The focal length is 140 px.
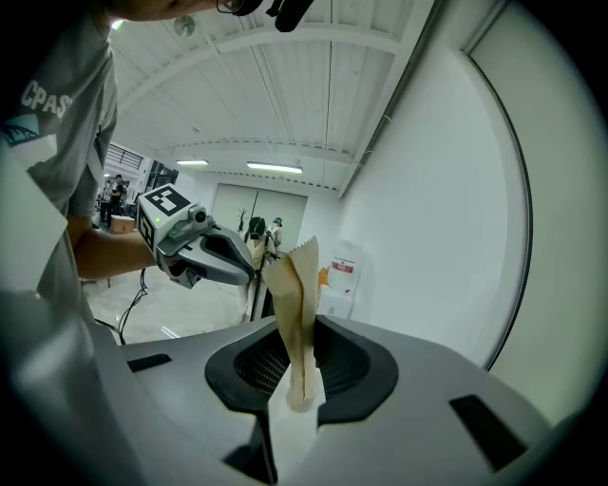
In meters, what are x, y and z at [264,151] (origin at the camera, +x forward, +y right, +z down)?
(2.361, -0.753, -1.690)

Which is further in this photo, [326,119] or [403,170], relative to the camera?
[326,119]

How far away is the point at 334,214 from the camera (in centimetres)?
400.6

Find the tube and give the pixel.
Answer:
(296,305)

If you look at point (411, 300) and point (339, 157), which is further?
point (339, 157)

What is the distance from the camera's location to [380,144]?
1.41 metres

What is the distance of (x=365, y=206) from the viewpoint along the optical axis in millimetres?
1677

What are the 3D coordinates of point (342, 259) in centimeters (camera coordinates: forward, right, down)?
(120.5, 32.2, 15.3)

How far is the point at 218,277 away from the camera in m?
0.17

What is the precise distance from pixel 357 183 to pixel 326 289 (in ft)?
6.75

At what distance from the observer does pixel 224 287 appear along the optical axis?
7.802ft

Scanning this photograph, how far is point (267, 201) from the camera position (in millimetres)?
4311

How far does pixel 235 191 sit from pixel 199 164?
1.54 m

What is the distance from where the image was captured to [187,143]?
7.946 ft

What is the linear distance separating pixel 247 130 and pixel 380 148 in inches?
84.00

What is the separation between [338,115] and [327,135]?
0.45 meters

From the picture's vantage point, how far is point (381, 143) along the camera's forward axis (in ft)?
4.50

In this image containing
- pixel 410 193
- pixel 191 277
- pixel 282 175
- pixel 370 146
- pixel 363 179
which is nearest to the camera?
pixel 191 277
